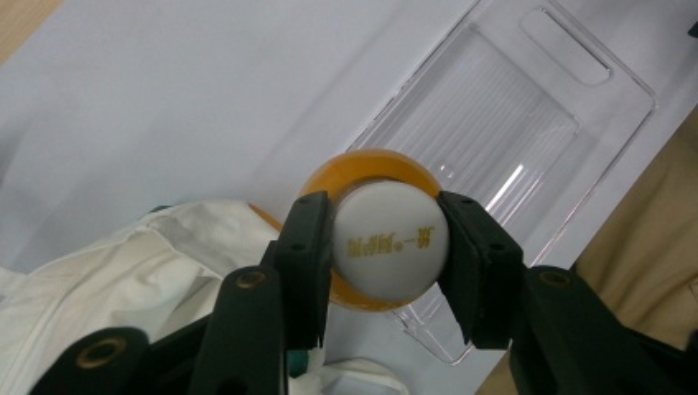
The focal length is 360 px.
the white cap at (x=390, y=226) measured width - 2.9 centimetres.
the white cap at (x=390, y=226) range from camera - 8.9 centimetres.
